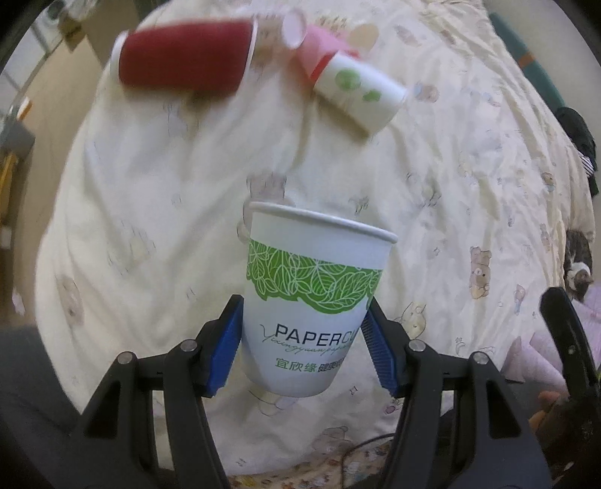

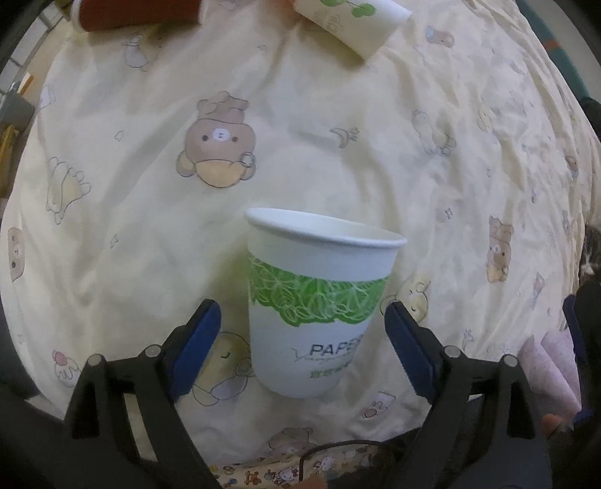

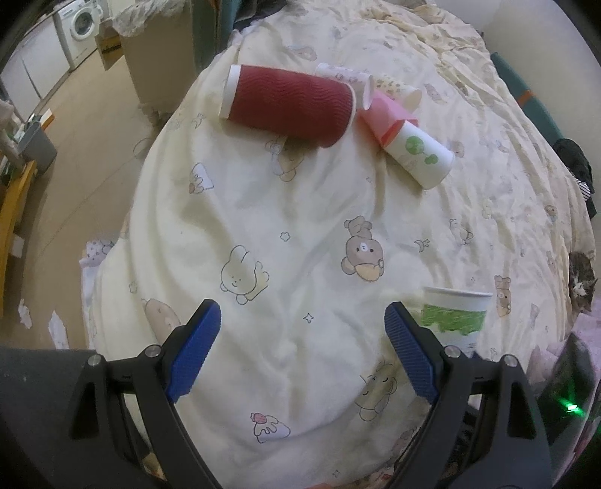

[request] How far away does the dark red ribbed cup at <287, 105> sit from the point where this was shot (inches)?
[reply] 7.7 inches
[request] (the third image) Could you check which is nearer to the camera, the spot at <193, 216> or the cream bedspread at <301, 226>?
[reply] the spot at <193, 216>
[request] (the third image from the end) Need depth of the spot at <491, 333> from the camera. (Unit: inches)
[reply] 9.1 inches
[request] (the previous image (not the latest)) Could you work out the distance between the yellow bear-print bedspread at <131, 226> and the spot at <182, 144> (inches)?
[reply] 2.5 inches
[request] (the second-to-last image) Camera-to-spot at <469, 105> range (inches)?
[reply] 7.0 inches
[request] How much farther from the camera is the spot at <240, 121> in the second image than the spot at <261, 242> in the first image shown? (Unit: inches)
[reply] 1.7 inches
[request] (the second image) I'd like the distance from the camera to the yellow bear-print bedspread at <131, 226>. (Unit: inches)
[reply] 4.6 inches
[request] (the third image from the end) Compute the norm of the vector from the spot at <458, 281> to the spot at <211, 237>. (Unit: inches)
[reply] 11.0 inches
